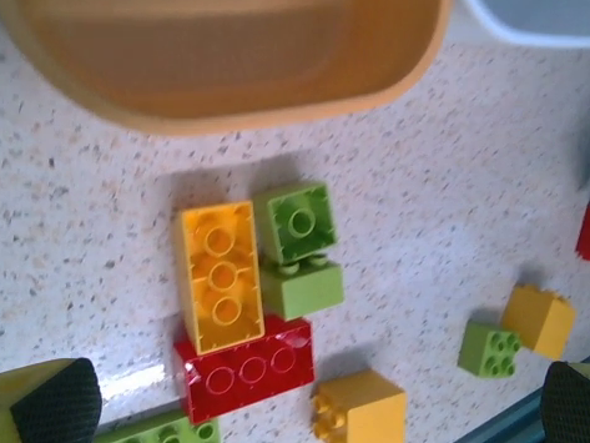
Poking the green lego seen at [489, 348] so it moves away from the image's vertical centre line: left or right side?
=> left
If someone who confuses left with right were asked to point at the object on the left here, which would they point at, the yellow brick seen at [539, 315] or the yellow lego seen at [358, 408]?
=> the yellow brick
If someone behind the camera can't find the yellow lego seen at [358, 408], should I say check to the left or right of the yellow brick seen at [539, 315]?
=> left
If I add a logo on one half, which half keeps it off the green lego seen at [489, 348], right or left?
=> left
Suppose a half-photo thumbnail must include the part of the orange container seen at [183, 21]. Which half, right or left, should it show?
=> left
